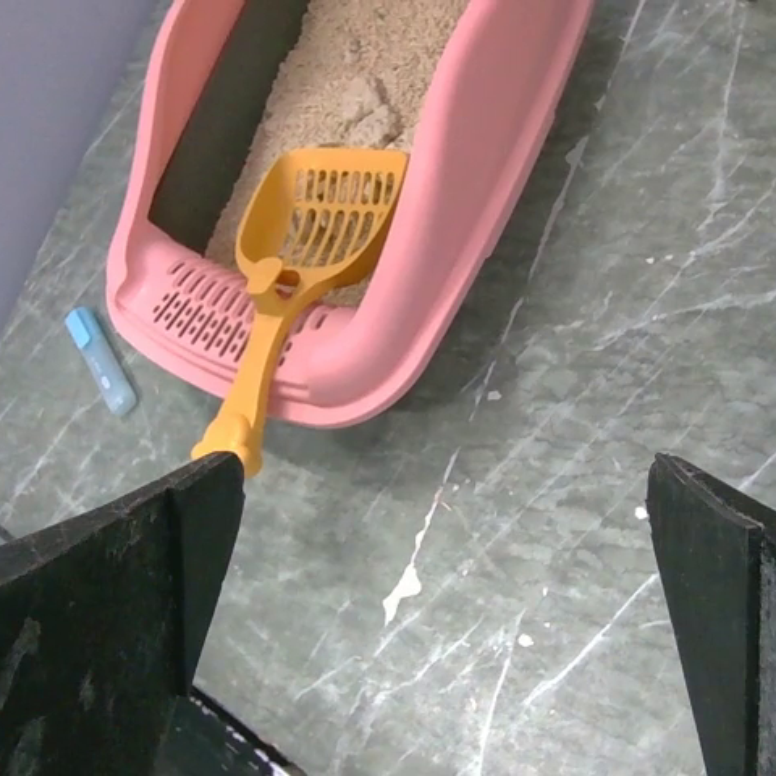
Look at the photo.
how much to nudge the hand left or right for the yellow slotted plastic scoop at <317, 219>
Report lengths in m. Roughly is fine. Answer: left: 0.10
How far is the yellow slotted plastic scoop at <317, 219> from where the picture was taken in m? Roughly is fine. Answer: 0.48
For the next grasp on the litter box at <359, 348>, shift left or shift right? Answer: left
